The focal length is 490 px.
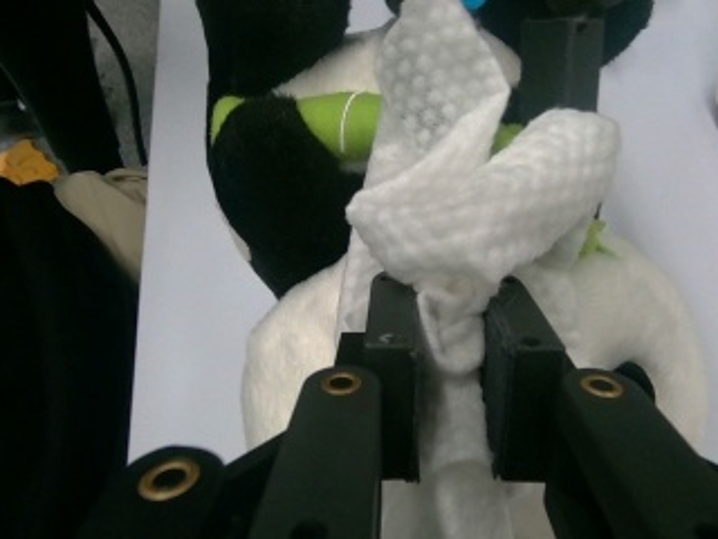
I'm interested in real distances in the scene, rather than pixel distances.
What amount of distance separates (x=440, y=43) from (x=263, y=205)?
0.07m

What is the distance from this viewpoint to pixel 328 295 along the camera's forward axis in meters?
0.11

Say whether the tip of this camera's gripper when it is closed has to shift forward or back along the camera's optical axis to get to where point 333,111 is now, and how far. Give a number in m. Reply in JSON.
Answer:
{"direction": "forward", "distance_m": 0.024}

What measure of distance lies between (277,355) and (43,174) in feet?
4.27

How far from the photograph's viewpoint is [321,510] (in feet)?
0.16

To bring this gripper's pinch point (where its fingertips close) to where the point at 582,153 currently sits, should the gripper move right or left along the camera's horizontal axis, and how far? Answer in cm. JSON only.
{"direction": "right", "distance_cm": 1.8}

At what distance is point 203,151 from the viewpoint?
279 millimetres

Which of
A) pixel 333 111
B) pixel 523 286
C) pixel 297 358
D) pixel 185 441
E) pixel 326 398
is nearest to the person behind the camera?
pixel 326 398

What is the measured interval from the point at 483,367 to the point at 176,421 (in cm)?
16.4

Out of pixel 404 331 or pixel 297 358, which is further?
pixel 297 358

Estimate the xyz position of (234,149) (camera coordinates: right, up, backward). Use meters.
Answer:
(-0.033, 0.032, -0.133)

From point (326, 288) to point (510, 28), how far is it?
0.356 feet

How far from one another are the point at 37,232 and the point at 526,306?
1.116 feet

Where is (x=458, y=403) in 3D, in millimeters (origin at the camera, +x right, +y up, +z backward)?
(18, -23, -84)

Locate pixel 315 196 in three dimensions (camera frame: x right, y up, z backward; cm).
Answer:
(-1.2, 2.1, -14.0)

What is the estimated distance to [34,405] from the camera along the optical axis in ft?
0.90

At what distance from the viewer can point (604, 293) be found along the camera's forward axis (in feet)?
0.36

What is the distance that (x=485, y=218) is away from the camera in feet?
0.24

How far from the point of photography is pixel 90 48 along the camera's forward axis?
44.7 centimetres

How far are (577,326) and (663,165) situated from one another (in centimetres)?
22.3

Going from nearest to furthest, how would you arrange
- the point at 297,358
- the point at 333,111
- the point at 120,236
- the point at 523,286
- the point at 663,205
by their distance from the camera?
the point at 523,286 → the point at 297,358 → the point at 333,111 → the point at 663,205 → the point at 120,236

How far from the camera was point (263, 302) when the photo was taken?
234 millimetres

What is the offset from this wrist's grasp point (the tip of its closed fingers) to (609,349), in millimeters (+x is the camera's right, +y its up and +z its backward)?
(43, -10, 0)

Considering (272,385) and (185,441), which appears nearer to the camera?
(272,385)

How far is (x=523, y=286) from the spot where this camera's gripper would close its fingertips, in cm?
2.8

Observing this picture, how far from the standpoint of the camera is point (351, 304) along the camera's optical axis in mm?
97

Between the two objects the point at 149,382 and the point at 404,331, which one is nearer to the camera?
the point at 404,331
